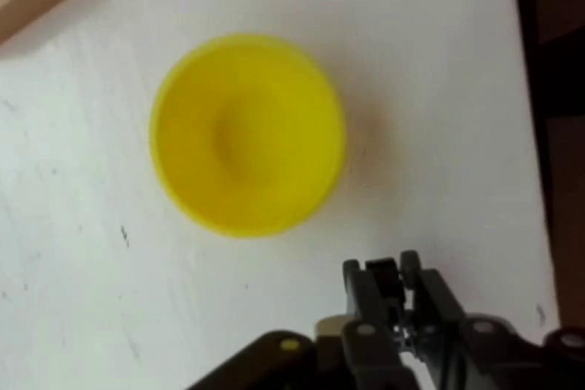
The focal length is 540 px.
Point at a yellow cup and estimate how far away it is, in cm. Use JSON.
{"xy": [249, 135], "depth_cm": 18.7}
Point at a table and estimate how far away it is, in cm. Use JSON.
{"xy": [46, 260], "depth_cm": 20.3}
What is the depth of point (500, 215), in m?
0.196
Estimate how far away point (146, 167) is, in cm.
19.6
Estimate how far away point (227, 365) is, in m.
0.113
